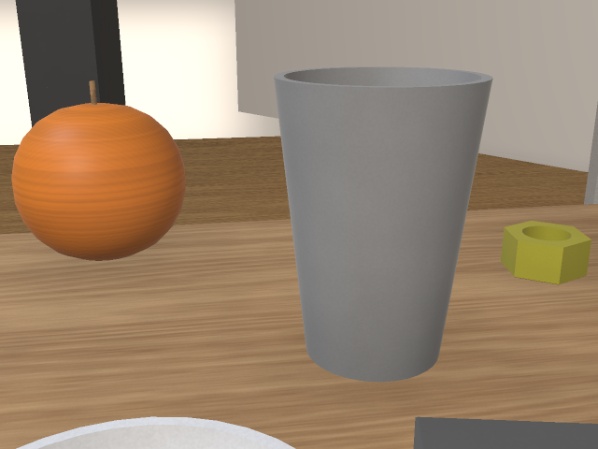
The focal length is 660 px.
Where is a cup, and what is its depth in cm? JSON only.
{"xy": [378, 208], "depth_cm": 18.3}
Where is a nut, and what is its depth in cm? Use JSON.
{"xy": [545, 253], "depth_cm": 27.9}
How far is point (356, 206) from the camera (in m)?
0.18
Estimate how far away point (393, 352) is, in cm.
20.3
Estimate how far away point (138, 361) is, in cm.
22.0
